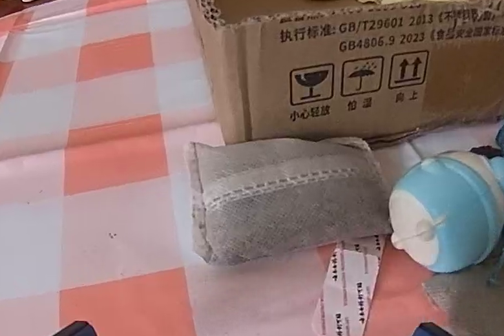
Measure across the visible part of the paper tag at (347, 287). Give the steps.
Actual size ≈ 2.1 cm
Edge pixels: (323, 282), (373, 294)
Size in the image = sqrt((373 - 323)^2 + (294 - 282)^2) = 51 px
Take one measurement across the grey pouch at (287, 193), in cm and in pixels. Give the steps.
Actual size ≈ 5.0 cm
Edge pixels: (285, 138), (291, 252)
Size in the image = sqrt((291 - 285)^2 + (252 - 138)^2) = 114 px
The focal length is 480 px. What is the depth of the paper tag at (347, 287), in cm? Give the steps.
Distance from the camera = focal length * actual size / size in the image = 480 * 2.1 / 51 = 19.8 cm
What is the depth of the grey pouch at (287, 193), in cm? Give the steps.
Distance from the camera = focal length * actual size / size in the image = 480 * 5.0 / 114 = 21.1 cm
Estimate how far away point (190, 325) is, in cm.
18.0
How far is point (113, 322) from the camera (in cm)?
18.1
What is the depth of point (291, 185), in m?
0.20
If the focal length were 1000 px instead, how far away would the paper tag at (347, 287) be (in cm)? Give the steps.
Distance from the camera = focal length * actual size / size in the image = 1000 * 2.1 / 51 = 41.2 cm
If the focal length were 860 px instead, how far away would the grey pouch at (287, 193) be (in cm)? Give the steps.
Distance from the camera = focal length * actual size / size in the image = 860 * 5.0 / 114 = 37.7 cm
